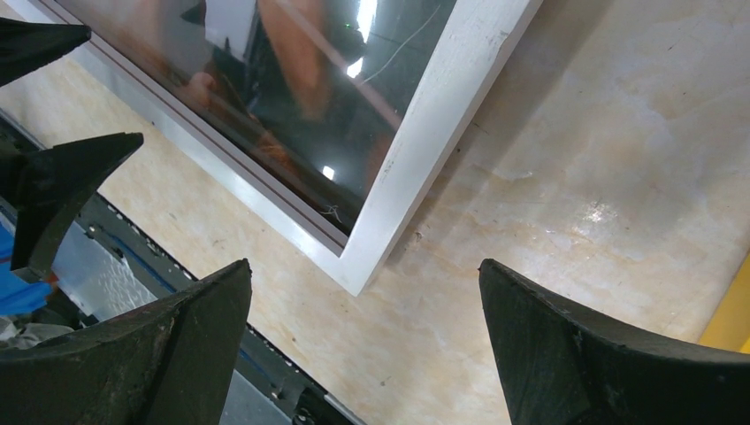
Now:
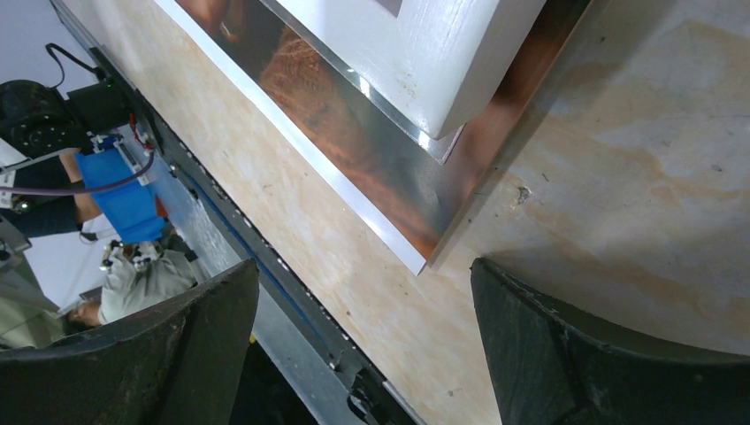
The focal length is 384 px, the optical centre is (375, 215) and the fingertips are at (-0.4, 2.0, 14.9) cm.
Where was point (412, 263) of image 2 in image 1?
[354, 287]
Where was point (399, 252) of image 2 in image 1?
[341, 281]
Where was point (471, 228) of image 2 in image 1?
[392, 258]
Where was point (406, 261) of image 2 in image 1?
[347, 286]
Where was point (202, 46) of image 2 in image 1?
[171, 135]
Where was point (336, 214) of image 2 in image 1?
[288, 259]
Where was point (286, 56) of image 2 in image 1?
[259, 154]
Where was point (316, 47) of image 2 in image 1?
[286, 152]
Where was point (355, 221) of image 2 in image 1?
[306, 262]
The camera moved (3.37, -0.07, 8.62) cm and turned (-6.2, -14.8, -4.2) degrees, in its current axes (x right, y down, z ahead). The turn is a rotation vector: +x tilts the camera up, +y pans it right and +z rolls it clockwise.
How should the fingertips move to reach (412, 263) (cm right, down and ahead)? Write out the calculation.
Match in image 1: (354, 287)
Lens distortion: small
Corrected for the turn = (354, 287) rotated by (6.2, 14.8, 4.2) degrees = (450, 247)
Shift in x = 450 - 412 = 38 px
Pixels from centre = 450 - 375 = 75 px
Depth = (focal length * move right - pixels from centre * move ahead) / shift = (384 * 3.37 - 75 * 8.62) / 38 = (1294.08 - 646.5) / 38 = 647.58 / 38 = 17.0 cm
Right of the camera = (x - centre x) * depth / focal length = (412 - 375) * 17.0 / 384 = 1.6 cm
Down from the camera = (y - centre y) * depth / focal length = (263 - 215) * 17.0 / 384 = 2.1 cm
Offset = (right, down, depth) - fingertips = (1.6, 2.1, 17.0) - (-0.4, 2.0, 14.9) = (2.0, 0.1, 2.1) cm
Between the fingers? maybe
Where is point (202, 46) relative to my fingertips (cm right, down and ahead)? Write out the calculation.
Match in image 1: (171, 135)
Lens distortion: small
Corrected for the turn = (171, 135) rotated by (6.2, 14.8, 4.2) degrees = (288, 90)
Shift in x = 288 - 202 = 86 px
Pixels from centre = 288 - 375 = -87 px
Depth = (focal length * move right - pixels from centre * move ahead) / shift = (384 * 3.37 - (-87) * 8.62) / 86 = (1294.08 - (-749.94)) / 86 = 2044.02 / 86 = 23.8 cm
Right of the camera = (x - centre x) * depth / focal length = (202 - 375) * 23.8 / 384 = -10.7 cm
Down from the camera = (y - centre y) * depth / focal length = (46 - 215) * 23.8 / 384 = -10.5 cm
Offset = (right, down, depth) - fingertips = (-10.7, -10.5, 23.8) - (-0.4, 2.0, 14.9) = (-10.3, -12.5, 8.9) cm
Between the fingers? no
